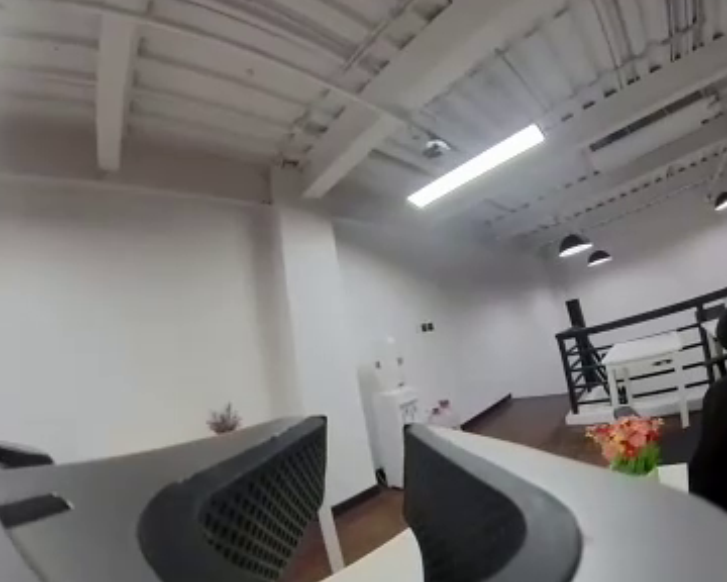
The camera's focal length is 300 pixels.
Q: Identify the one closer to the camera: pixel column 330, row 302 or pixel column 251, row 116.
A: Pixel column 251, row 116
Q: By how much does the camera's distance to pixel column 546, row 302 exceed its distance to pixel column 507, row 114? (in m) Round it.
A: 3.7 m
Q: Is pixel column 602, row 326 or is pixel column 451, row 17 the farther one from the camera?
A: Pixel column 602, row 326
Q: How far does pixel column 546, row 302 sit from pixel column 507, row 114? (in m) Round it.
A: 5.0 m
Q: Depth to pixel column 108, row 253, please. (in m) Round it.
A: 1.7 m
